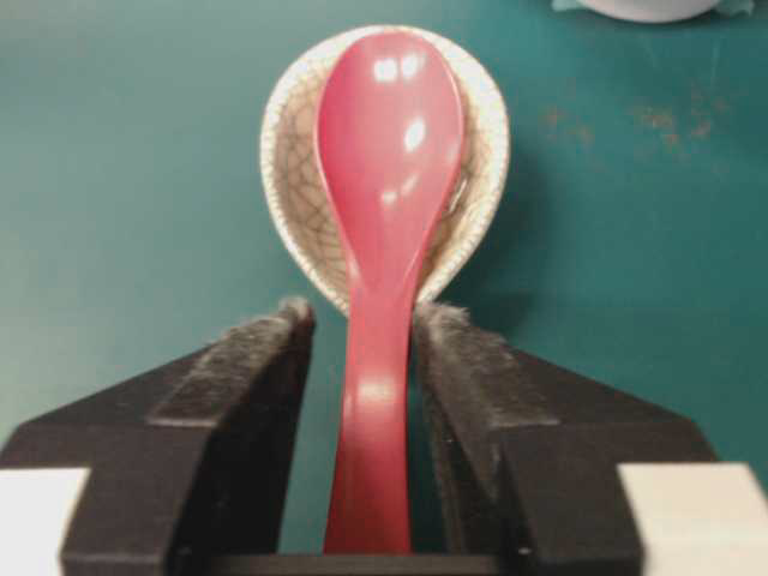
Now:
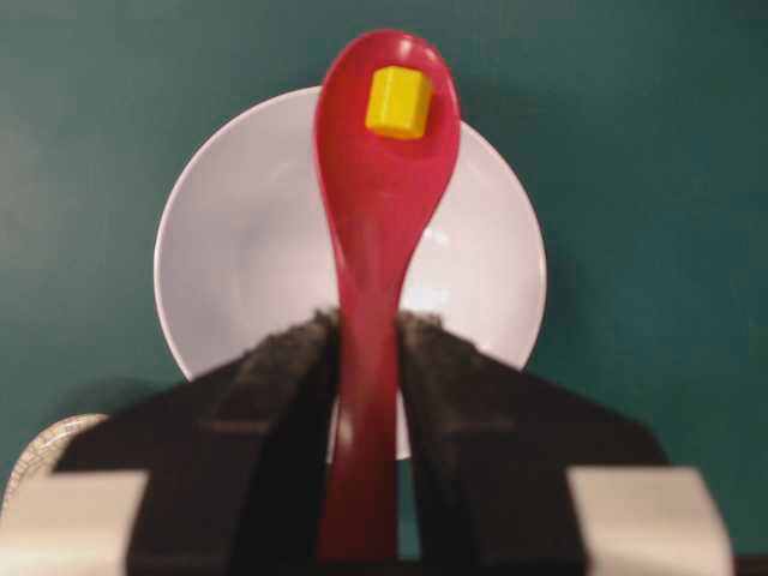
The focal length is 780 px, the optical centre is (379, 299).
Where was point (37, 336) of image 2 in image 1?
[256, 26]
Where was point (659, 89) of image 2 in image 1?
out of view
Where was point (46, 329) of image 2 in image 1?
[265, 19]
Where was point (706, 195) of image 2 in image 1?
out of view
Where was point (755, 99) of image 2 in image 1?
out of view
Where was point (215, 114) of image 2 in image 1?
out of view
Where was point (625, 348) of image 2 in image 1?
out of view
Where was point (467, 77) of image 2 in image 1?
out of view
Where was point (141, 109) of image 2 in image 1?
out of view
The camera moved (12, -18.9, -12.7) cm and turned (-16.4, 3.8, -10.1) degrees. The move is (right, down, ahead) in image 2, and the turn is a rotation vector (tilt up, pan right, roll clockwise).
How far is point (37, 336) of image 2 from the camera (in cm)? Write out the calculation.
In image 1: (256, 26)
Lens distortion: small
Without the rotation = (256, 26) rotated by (16.4, -3.8, 10.1) degrees = (258, -293)
Shift in y = -293 − 336 = -629 px
Pixels from centre = -293 − 299 = -592 px
Depth = (focal length × move down − pixels from centre × move ahead) ÷ shift = (780 × (-18.9) − (-592) × (-12.7)) ÷ (-629) = (-14742 − 7518.4) ÷ (-629) = -22260.4 ÷ (-629) = 35.4 cm
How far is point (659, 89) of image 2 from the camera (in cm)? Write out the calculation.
In image 1: out of view, so can't triangulate
Estimated depth ≈ 41.9 cm
